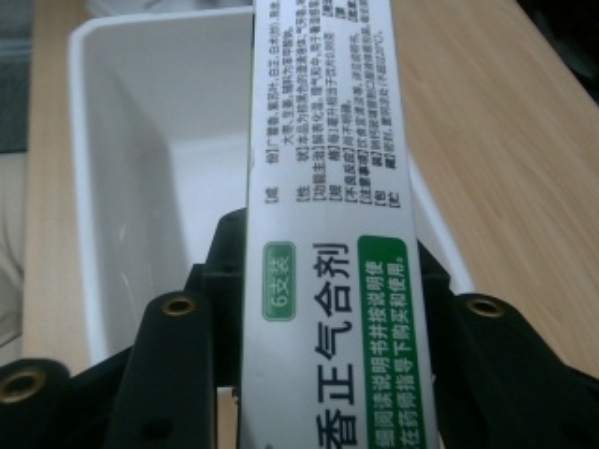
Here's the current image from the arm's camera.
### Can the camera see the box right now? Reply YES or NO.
YES

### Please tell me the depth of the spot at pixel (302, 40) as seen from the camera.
The picture puts the spot at pixel (302, 40) at a depth of 8.6cm.

